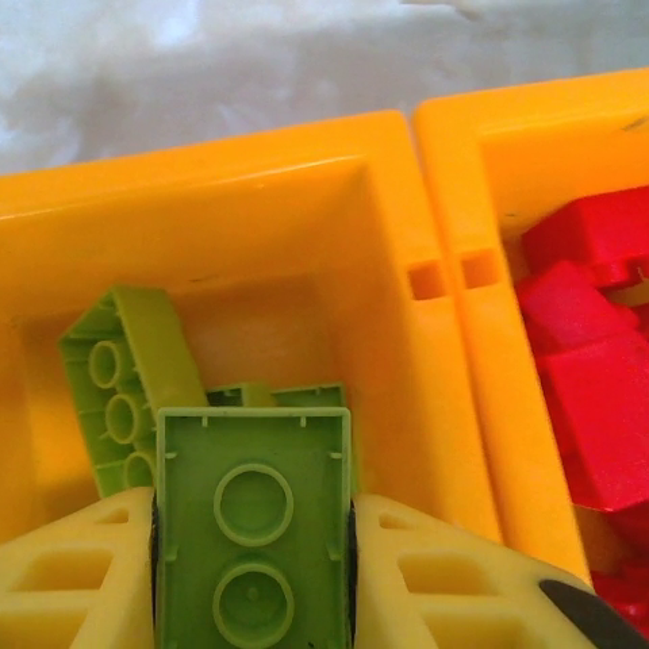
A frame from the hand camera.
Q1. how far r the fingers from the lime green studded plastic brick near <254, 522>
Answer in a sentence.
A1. The straight-line distance between the gripper tips and the lime green studded plastic brick near <254, 522> is 1.3 cm.

